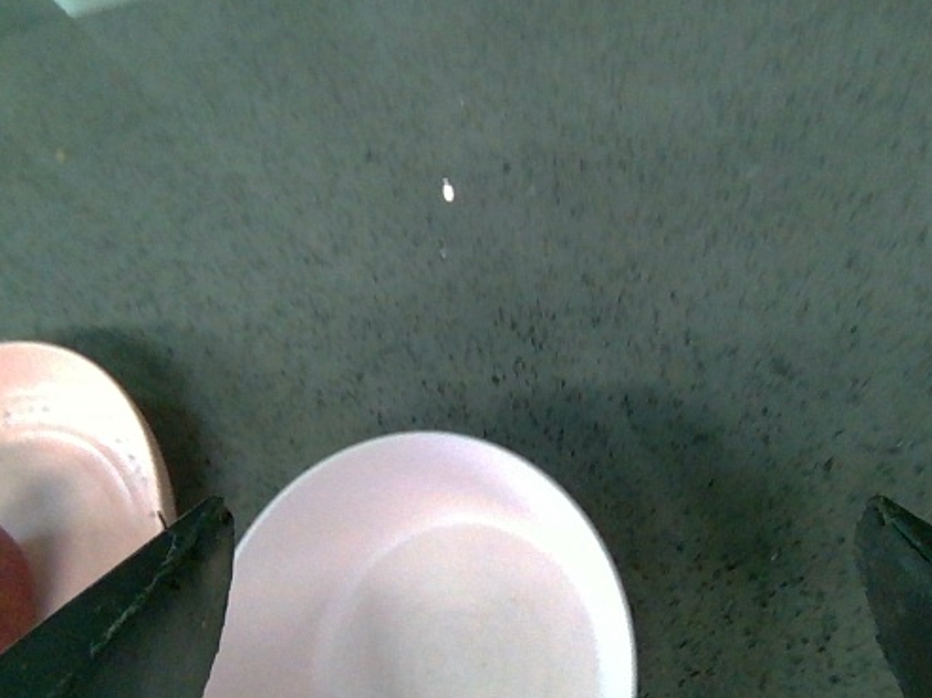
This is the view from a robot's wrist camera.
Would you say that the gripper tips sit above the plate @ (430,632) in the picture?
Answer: Yes.
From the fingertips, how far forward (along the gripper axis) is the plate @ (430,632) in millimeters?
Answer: ~78 mm.
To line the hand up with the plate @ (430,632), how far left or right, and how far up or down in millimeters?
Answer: Left: 24 mm / down: 118 mm.
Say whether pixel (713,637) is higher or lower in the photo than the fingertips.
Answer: Lower.
